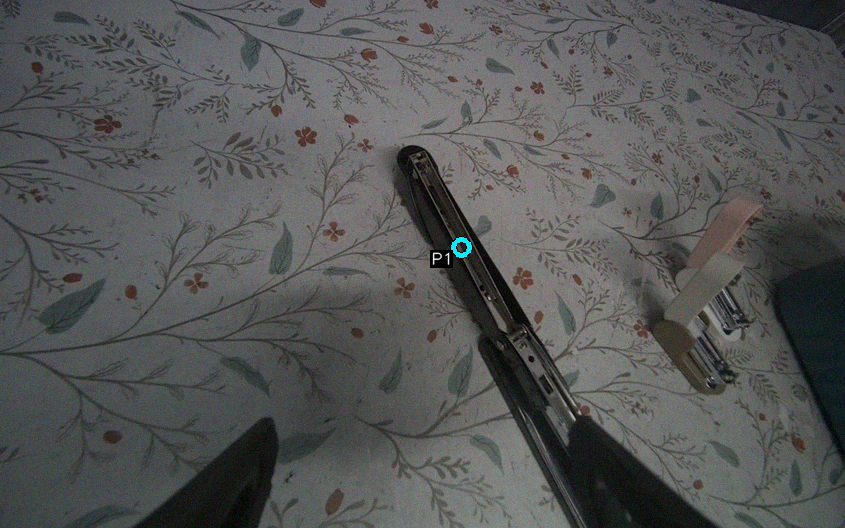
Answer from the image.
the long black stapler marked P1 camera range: 20cm
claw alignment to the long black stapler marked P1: Right 3cm; up 1cm
